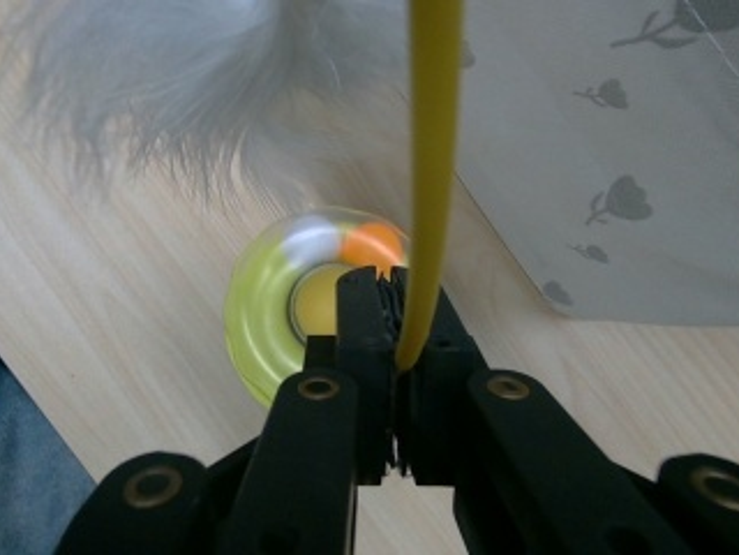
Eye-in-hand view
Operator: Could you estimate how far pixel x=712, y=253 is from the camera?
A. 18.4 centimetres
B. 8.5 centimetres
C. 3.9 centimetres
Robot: A
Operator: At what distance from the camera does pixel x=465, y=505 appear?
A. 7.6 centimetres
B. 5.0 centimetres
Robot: A
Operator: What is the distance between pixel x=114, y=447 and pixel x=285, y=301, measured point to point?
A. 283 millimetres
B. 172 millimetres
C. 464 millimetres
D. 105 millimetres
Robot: B
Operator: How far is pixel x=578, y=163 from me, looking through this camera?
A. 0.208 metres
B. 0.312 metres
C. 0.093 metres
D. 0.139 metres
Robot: A
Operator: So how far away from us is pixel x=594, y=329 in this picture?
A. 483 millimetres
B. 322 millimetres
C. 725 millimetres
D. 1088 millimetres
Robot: B
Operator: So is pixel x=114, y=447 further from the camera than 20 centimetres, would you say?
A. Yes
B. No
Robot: A
